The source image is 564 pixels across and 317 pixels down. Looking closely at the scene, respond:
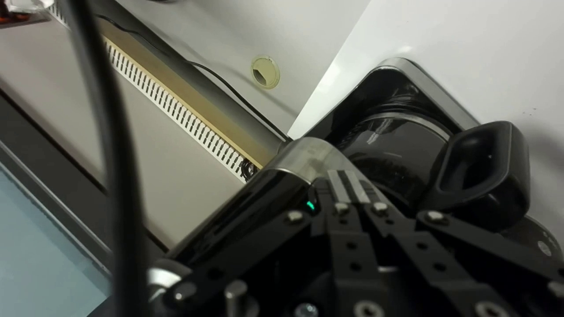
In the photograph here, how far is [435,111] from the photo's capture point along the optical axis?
34.2cm

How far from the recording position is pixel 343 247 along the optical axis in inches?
3.79

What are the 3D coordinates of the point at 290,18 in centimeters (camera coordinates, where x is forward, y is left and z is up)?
(59.2, -1.5, 25.8)

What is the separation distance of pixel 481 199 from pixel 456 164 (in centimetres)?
7.3

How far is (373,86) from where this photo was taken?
1.223ft

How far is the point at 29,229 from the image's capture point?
551mm

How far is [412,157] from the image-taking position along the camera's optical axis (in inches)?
11.85

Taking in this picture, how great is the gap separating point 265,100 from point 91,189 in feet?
1.234

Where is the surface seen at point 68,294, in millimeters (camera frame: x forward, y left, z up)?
(521, 345, -218)

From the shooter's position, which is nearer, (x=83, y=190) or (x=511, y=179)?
(x=511, y=179)

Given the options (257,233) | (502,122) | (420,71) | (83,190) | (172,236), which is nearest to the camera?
(257,233)

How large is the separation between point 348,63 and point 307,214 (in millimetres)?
352

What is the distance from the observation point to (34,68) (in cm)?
63.3

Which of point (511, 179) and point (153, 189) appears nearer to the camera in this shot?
point (511, 179)

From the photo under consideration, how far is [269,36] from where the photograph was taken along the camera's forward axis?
2.078 ft

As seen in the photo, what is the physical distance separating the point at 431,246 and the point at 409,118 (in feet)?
0.888

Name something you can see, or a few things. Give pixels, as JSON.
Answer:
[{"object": "green light", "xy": [311, 205]}]

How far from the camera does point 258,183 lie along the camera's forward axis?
192mm
